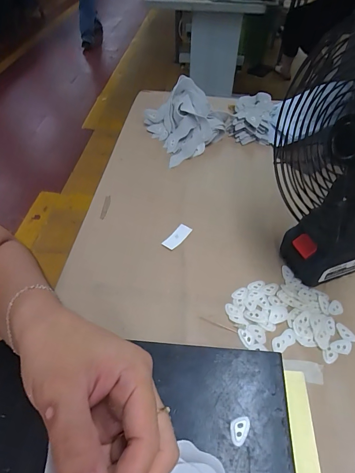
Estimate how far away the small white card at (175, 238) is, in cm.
47.1
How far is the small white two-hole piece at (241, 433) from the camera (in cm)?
28.5
